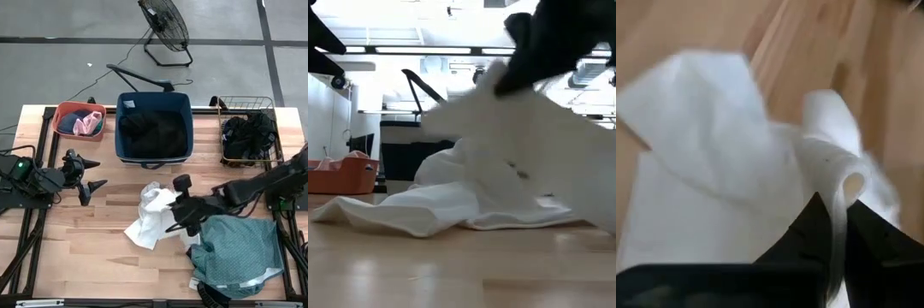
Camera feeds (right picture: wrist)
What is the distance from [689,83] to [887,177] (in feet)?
0.72

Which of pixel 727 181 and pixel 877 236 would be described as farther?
pixel 727 181

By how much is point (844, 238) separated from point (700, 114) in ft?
0.59

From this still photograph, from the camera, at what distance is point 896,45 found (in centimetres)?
38.5

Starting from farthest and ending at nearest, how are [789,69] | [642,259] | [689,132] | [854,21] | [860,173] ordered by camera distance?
[854,21]
[789,69]
[689,132]
[642,259]
[860,173]

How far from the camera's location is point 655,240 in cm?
19.7

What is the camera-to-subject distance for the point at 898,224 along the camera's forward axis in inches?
10.93

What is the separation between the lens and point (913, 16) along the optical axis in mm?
432

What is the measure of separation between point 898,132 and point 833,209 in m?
0.28

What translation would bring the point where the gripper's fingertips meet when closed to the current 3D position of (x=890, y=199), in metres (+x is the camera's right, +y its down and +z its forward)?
(0.102, 0.029, 0.174)

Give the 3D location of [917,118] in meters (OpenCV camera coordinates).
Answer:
(0.198, -0.048, 0.349)

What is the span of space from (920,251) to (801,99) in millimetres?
243

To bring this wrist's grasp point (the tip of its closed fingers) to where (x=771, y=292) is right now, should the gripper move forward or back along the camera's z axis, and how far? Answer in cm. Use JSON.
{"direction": "back", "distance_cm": 7.1}

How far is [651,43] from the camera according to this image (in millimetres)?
248

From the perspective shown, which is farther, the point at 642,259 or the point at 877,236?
the point at 642,259

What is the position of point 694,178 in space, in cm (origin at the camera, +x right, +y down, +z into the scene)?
(-5.7, 1.9, 22.2)

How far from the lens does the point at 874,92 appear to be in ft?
1.09

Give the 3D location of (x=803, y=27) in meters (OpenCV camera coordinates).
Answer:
(0.040, -0.149, 0.324)

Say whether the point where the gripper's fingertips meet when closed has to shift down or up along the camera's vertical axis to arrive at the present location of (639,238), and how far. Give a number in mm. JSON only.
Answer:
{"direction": "down", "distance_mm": 37}

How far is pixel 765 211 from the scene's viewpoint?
8.93 inches

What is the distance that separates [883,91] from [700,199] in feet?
0.85

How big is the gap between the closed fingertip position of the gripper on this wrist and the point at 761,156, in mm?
135

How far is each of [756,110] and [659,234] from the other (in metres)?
0.13

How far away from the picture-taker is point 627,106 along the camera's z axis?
0.731ft

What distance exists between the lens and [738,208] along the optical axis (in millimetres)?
224

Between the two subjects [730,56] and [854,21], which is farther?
[854,21]

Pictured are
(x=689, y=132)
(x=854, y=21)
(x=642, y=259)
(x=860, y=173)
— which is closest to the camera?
(x=860, y=173)
